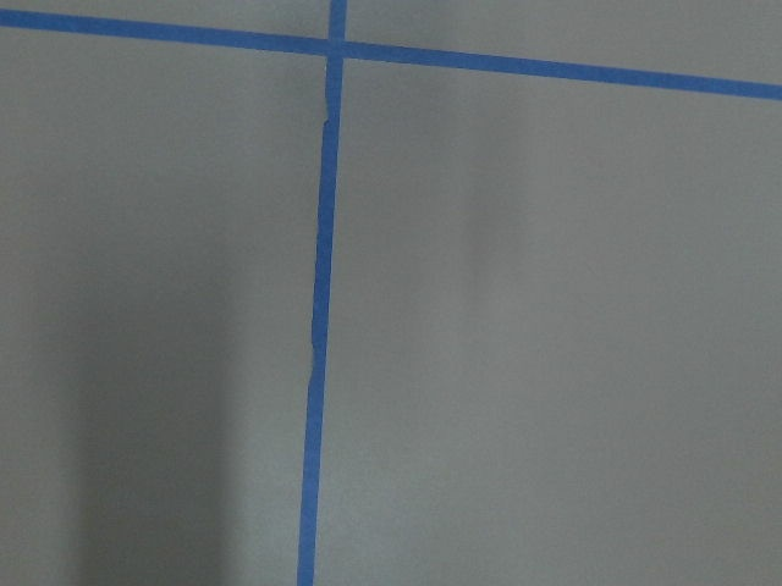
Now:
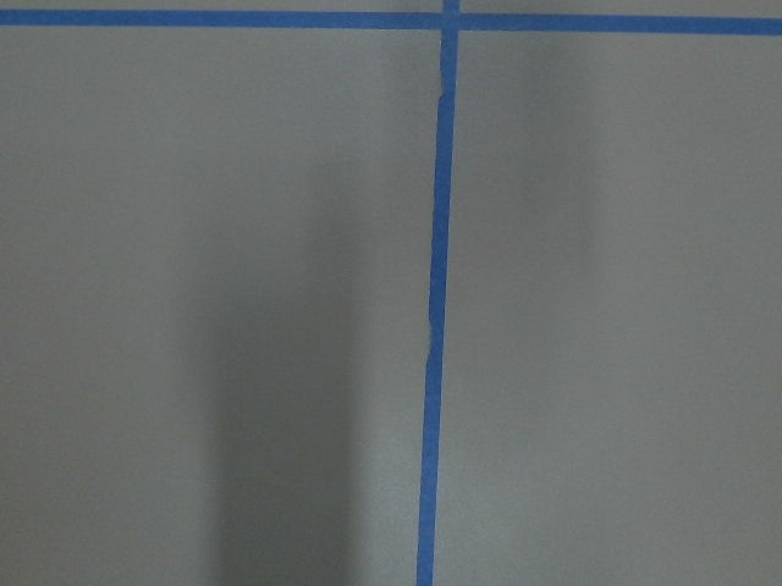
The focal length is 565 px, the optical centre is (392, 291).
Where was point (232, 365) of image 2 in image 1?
[102, 390]
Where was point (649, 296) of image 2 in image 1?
[519, 318]
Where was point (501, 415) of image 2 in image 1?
[381, 434]
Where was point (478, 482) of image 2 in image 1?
[358, 501]
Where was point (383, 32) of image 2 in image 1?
[267, 53]
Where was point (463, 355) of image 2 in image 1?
[345, 376]
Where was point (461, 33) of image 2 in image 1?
[346, 61]
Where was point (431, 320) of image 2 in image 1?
[314, 342]
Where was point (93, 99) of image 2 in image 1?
out of view
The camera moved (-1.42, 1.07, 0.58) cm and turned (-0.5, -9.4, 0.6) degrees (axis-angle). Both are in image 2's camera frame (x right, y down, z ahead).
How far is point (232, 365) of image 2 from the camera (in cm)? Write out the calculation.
In image 1: (102, 390)
Lens distortion: small
Corrected for the turn = (102, 390) rotated by (0.5, 9.4, -0.6) degrees = (212, 381)
Parallax in x = 212 - 232 = -20 px
Pixels from centre = 212 - 392 = -180 px
Depth = (focal length × move right - pixels from centre × move ahead) / parallax = (565 × (-1.42) - (-180) × 0.58) / (-20) = (-802.3 - (-104.4)) / (-20) = -697.9 / (-20) = 34.9 cm
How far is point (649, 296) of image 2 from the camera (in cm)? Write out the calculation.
In image 1: (519, 318)
Lens distortion: small
Corrected for the turn = (519, 318) rotated by (0.5, 9.4, -0.6) degrees = (621, 312)
Parallax in x = 621 - 649 = -28 px
Pixels from centre = 621 - 392 = 229 px
Depth = (focal length × move right - pixels from centre × move ahead) / parallax = (565 × (-1.42) - 229 × 0.58) / (-28) = (-802.3 - 132.82) / (-28) = -935.12 / (-28) = 33.4 cm
